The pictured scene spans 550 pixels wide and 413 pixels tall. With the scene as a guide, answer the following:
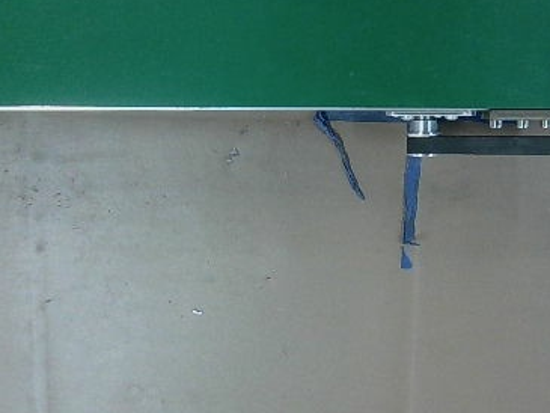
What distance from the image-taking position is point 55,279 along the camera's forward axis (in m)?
0.486

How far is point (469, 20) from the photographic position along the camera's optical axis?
1.207 ft

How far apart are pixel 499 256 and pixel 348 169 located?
0.116 meters

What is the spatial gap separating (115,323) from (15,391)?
0.279 ft

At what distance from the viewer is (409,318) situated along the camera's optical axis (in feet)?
1.520

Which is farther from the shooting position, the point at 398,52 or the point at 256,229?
the point at 256,229

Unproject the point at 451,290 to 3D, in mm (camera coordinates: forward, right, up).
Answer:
(458, 117, -56)

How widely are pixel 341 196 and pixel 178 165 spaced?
0.108 meters

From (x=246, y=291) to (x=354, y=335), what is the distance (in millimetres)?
79

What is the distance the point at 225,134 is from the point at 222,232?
0.212 ft

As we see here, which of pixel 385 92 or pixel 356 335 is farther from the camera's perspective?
pixel 356 335

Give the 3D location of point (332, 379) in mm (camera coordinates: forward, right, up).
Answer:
(474, 39, -117)

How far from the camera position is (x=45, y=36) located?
393mm

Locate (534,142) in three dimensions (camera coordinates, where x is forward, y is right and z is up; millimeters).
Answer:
(377, 144, 36)

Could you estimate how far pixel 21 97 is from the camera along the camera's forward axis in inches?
15.65

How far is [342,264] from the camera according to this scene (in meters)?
0.464

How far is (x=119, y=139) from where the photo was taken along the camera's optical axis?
469 millimetres

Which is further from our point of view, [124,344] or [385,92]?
[124,344]

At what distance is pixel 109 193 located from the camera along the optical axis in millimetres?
474

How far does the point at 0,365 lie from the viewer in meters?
0.498
